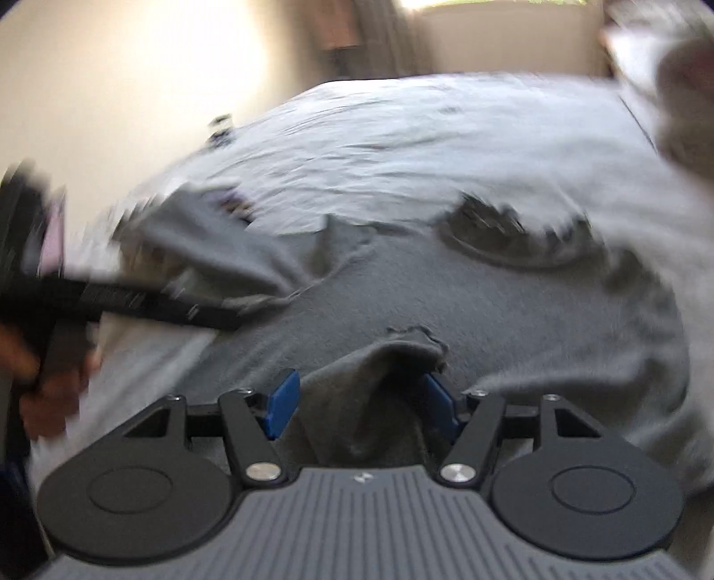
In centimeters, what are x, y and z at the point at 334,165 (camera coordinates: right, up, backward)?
(-4.2, 21.2, -50.9)

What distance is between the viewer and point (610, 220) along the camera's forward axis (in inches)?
9.89

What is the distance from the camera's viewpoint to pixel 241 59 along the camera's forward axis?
5.500 feet

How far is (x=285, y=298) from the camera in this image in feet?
0.882

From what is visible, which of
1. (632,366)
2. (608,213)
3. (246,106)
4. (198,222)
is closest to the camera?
(632,366)

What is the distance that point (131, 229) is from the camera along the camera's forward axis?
0.317 m

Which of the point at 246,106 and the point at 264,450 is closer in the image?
the point at 264,450

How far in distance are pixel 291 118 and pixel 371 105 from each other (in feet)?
1.059

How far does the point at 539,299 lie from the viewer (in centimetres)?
20.8

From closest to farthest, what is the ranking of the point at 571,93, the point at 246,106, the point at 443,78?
1. the point at 571,93
2. the point at 443,78
3. the point at 246,106

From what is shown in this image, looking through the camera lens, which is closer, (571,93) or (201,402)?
(201,402)

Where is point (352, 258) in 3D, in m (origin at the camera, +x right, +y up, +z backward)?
(-0.007, 0.033, -0.290)

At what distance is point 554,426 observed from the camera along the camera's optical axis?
0.067m

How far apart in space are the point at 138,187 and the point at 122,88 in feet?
2.868

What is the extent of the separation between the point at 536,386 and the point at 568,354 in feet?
0.157

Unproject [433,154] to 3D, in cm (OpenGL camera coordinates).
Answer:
(10.8, 21.3, -45.7)

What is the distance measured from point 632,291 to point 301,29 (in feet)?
9.132

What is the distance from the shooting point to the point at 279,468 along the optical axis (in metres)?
0.058

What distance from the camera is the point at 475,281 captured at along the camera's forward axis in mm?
238

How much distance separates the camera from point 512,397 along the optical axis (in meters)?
0.140

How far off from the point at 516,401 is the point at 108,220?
1087 millimetres

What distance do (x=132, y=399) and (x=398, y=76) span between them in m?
2.603

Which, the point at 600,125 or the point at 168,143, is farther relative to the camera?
the point at 168,143
